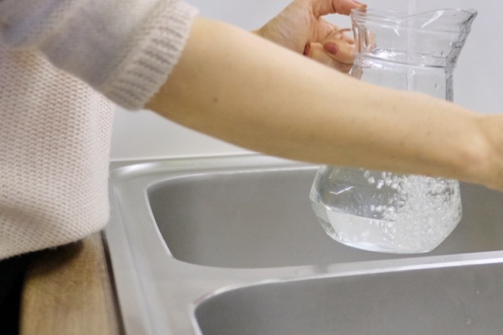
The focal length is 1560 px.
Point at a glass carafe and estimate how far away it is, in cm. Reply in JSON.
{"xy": [381, 191], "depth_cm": 115.1}
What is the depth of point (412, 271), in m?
1.11
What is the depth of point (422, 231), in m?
1.15
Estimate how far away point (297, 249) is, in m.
1.44
